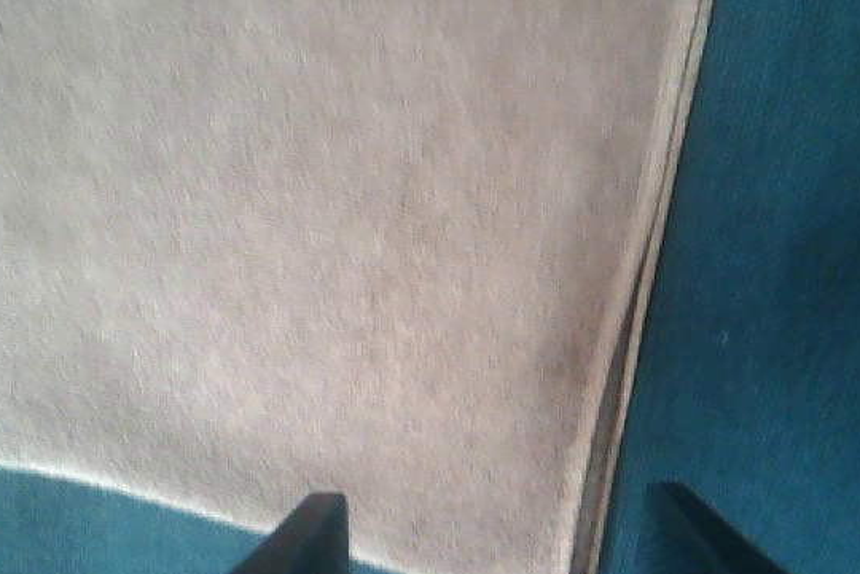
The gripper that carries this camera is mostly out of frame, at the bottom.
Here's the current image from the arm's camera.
For the gripper to line up with the towel at pixel x=316, y=236, what vertical move in the gripper frame is needed?

Up 1.1 inches

How much approach distance remains between the fingertips and the towel at pixel x=316, y=236?

Approximately 3.5 inches

If I wanted my jaws lined up with the towel at pixel x=316, y=236, how far would I slide sideways?

Left 1.6 inches

